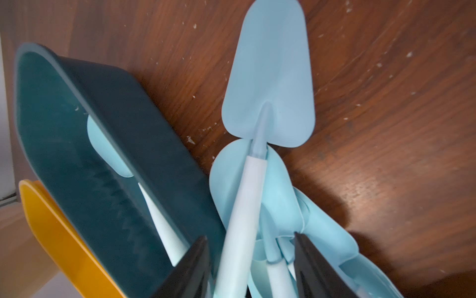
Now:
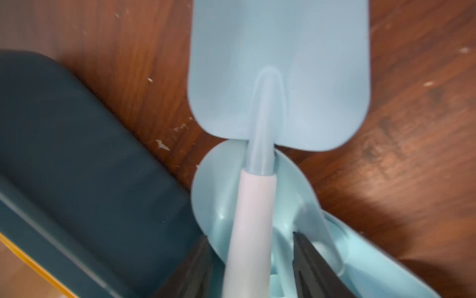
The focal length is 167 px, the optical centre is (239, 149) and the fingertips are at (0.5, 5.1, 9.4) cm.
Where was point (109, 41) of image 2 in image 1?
[173, 71]
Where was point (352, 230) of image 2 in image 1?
[313, 205]
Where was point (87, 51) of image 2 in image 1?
[155, 73]
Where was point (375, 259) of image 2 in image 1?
[326, 226]
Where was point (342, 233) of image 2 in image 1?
[306, 207]
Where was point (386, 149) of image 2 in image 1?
[328, 152]
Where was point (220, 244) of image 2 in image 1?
[225, 211]
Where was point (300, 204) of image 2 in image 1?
[281, 185]
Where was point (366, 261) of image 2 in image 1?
[320, 228]
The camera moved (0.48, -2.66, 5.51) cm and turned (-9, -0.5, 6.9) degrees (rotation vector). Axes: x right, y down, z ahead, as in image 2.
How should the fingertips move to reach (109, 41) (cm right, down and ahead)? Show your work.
Same point in image 1: (173, 71)
Lens distortion: small
With the camera's turn undone = (173, 71) rotated by (9, 0.5, -6.9) degrees = (158, 46)
Parallax in x = 158 − 109 = 49 px
Pixels from centre = 158 − 239 = -81 px
Depth = (focal length × move right − pixels from centre × move ahead) / parallax = (167 × 0.48 − (-81) × 5.51) / 49 = (80.16 − (-446.31)) / 49 = 526.47 / 49 = 10.7 cm
Right of the camera ≈ -8.4 cm
Down from the camera ≈ -6.5 cm
Offset = (right, down, depth) − fingertips = (-8.4, -6.5, 10.7) − (0.5, 5.1, 9.4) = (-8.9, -11.6, 1.3) cm
Would closing now pinch that exact spot? no
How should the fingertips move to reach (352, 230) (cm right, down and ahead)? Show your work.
Same point in image 1: (313, 205)
Lens distortion: small
With the camera's turn undone = (313, 205) rotated by (9, 0.5, -6.9) degrees = (317, 168)
Parallax in y = 168 − 230 = -62 px
Pixels from centre = 168 − 149 = 19 px
Depth = (focal length × move down − pixels from centre × move ahead) / parallax = (167 × (-2.66) − 19 × 5.51) / (-62) = (-444.22 − 104.69) / (-62) = -548.91 / (-62) = 8.9 cm
Right of the camera ≈ 6.0 cm
Down from the camera ≈ 4.0 cm
Offset = (right, down, depth) − fingertips = (6.0, 4.0, 8.9) − (0.5, 5.1, 9.4) = (5.5, -1.1, -0.5) cm
Would closing now pinch that exact spot? no
